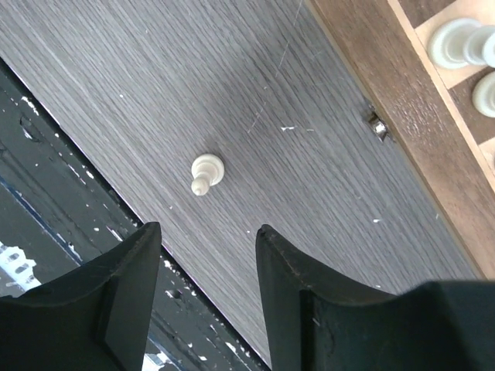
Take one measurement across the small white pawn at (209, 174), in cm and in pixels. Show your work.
Actual size: about 1.9 cm
Opposite edges: (192, 174), (223, 174)
Apparent size = 223 - 192 = 31 px
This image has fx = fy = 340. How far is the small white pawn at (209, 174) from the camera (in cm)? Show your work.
Distance from the camera = focal length * actual size / apparent size = 340 * 1.9 / 31 = 20.8 cm
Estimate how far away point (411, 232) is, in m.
0.199
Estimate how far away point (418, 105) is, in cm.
14.8
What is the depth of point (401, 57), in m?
0.142
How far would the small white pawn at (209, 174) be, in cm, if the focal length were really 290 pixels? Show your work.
Distance from the camera = focal length * actual size / apparent size = 290 * 1.9 / 31 = 17.8 cm
